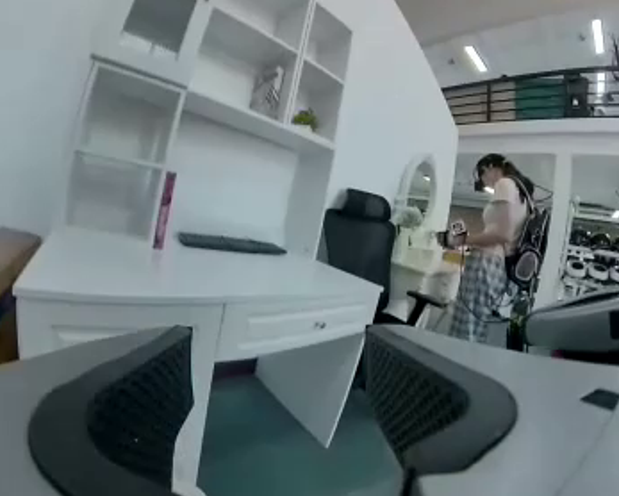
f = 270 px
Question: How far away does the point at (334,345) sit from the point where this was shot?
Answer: 1145 mm.

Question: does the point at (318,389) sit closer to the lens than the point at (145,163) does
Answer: No.

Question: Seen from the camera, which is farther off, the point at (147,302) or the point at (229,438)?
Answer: The point at (229,438).

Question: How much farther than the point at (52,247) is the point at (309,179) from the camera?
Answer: 812 mm.

